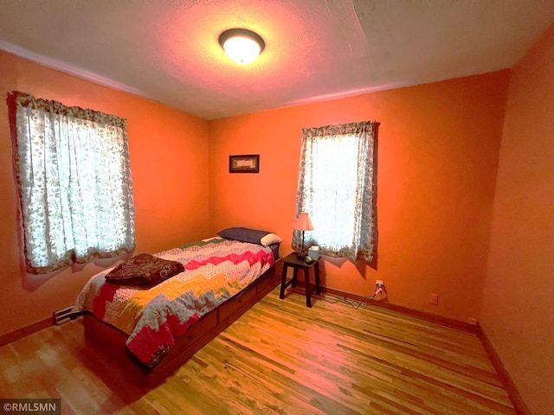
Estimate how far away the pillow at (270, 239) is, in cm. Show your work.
Endpoints: (260, 243), (281, 238)
Actual span ≈ 30.4 cm
Span in the image = sqrt((281 - 260)^2 + (243 - 238)^2) = 22 px
Focal length ≈ 210 px
Depth = focal length * actual span / span in the image = 210 * 30.4 / 22 = 290.2 cm
